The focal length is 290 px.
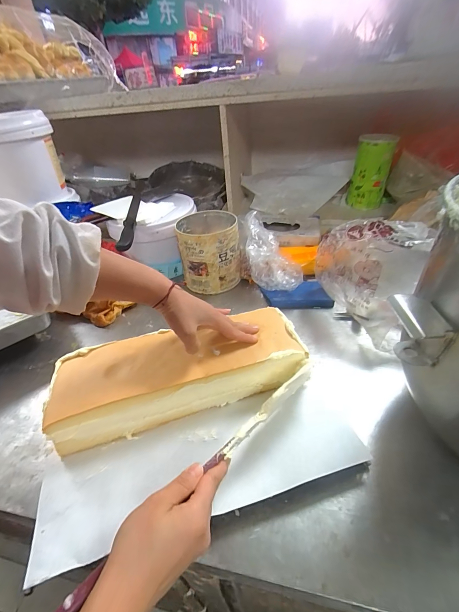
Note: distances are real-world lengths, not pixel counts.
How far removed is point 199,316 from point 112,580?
0.835 feet

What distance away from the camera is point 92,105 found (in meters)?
0.730

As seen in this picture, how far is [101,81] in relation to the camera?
930 mm

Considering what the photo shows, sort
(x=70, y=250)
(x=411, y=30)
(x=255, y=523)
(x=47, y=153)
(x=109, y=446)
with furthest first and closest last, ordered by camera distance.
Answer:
1. (x=47, y=153)
2. (x=411, y=30)
3. (x=109, y=446)
4. (x=255, y=523)
5. (x=70, y=250)

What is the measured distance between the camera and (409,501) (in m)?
0.336

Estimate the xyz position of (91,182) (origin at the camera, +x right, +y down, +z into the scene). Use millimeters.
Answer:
(-436, -392, 930)

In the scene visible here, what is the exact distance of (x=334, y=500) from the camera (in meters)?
0.345

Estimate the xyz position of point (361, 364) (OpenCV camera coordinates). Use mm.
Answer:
(222, 99, 493)

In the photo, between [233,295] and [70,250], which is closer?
[70,250]

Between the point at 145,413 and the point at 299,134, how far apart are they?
0.892 meters

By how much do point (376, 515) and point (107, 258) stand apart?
41.9 centimetres

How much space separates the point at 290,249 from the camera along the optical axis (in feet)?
2.347

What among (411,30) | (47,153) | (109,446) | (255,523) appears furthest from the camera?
(47,153)

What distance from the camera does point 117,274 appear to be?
34.0 cm

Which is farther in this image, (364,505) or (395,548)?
(364,505)

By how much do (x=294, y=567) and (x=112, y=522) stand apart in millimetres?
198

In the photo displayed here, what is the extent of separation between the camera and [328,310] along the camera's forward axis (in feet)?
1.977

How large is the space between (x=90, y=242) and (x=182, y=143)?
953mm

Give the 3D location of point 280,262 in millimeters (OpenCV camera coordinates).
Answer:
(102, -87, 590)

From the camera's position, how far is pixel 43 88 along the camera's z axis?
2.487 feet

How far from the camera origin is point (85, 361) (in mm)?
421

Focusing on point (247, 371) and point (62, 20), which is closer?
point (247, 371)

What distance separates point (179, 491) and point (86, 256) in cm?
24.6
